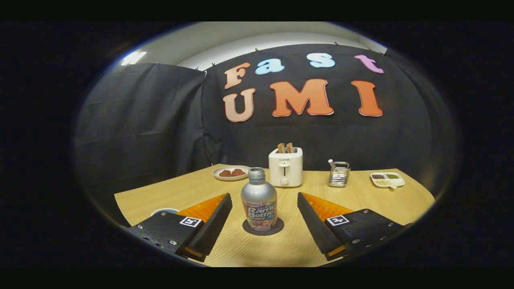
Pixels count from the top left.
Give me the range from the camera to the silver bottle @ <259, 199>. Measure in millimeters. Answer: 214 millimeters
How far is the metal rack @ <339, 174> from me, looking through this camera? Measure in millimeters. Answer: 420 millimeters
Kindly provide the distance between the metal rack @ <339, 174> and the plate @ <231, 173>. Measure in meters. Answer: 0.548 meters
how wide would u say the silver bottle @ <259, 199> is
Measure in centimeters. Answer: 6.5 centimeters
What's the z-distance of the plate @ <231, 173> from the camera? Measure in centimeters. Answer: 71.8 centimeters
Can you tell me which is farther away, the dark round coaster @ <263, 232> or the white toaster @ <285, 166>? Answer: the white toaster
